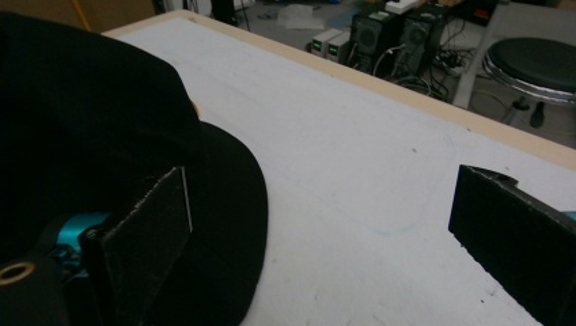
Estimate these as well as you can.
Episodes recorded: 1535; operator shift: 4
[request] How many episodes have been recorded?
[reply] 1535 episodes
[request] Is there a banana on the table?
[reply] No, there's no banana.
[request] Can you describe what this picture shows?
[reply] A black cap sits on a white table between the dark jaws of a gripper, with electronic equipment and a round stool in the background.
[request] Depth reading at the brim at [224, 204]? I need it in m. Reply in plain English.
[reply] The brim at [224, 204] has a depth from the camera of 0.260 metres.
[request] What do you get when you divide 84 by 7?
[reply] Dividing 84 by 7 gives 12.
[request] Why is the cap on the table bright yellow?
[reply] It isn't yellow; the cap is black.
